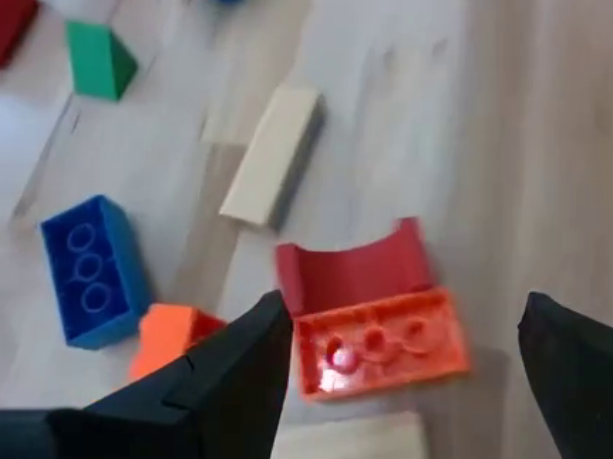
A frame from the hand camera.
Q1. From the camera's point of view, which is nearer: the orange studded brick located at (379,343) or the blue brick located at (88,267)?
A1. The orange studded brick.

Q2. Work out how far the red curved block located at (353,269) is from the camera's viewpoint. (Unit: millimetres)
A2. 200 millimetres.

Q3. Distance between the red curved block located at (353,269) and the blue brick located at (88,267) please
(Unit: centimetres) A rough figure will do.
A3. 12 centimetres.

